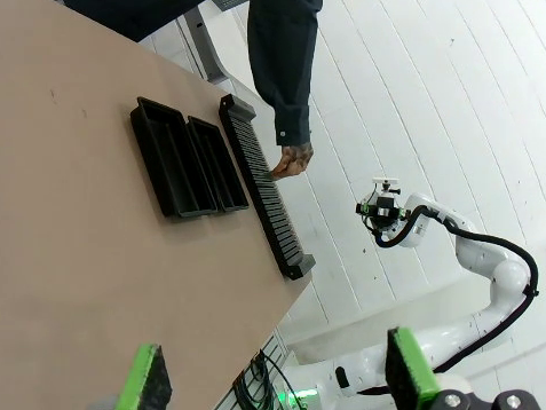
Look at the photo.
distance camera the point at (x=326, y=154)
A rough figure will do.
213 centimetres
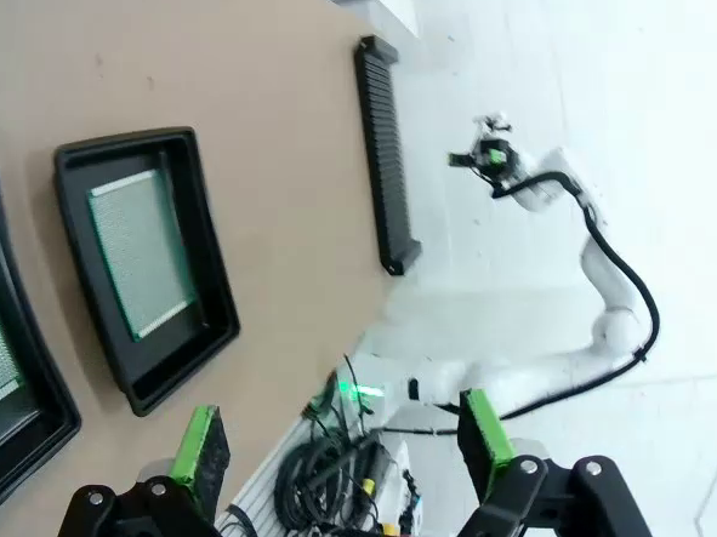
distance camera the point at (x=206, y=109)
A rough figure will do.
39 centimetres
